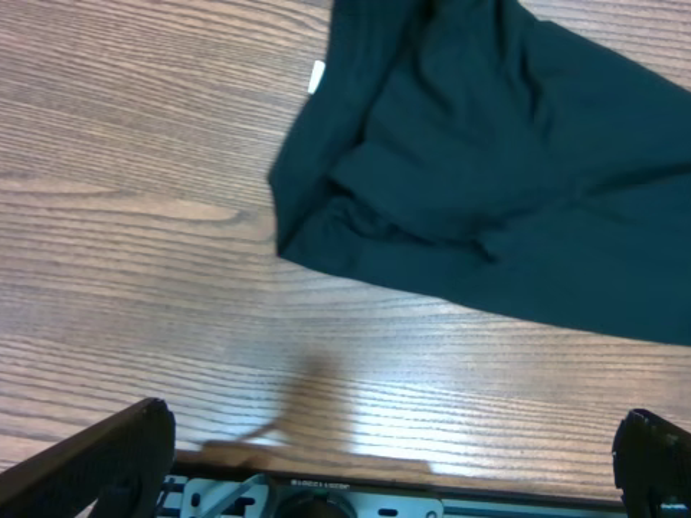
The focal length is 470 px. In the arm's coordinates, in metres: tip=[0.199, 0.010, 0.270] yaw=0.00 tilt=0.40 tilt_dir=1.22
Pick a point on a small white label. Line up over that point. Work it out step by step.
Small white label: pixel (317, 64)
Where the gripper would land: (344, 275)
Gap right in the picture: about -0.021 m
Gap up in the picture: about 0.162 m
Picture right, in the arm's axes = (cos(yaw), sin(yaw)) = (cos(0.00), sin(0.00)) = (1.000, 0.000)
Picture up, in the arm's axes = (-sin(yaw), cos(yaw)) = (0.000, 1.000)
Move = gap right * picture right + gap up * picture up = -0.021 * (1.000, 0.000) + 0.162 * (0.000, 1.000) = (-0.021, 0.162) m
New position = tip + move = (0.199, 0.010) + (-0.021, 0.162) = (0.178, 0.172) m
Length of the move = sqrt((-0.021)^2 + 0.162^2) = 0.163 m
Lined up before moving (within 0.02 m)? 0.163 >= 0.02, so no
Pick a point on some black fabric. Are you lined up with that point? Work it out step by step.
Black fabric: pixel (513, 180)
Where the gripper would land: (344, 275)
Gap right in the picture: about 0.138 m
Gap up in the picture: about 0.077 m
Picture right, in the arm's axes = (cos(yaw), sin(yaw)) = (cos(0.00), sin(0.00)) = (1.000, 0.000)
Picture up, in the arm's axes = (-sin(yaw), cos(yaw)) = (0.000, 1.000)
Move = gap right * picture right + gap up * picture up = 0.138 * (1.000, 0.000) + 0.077 * (0.000, 1.000) = (0.138, 0.077) m
New position = tip + move = (0.199, 0.010) + (0.138, 0.077) = (0.337, 0.087) m
Length of the move = sqrt(0.138^2 + 0.077^2) = 0.158 m
Lined up (within 0.02 m)? 0.158 >= 0.02, so no
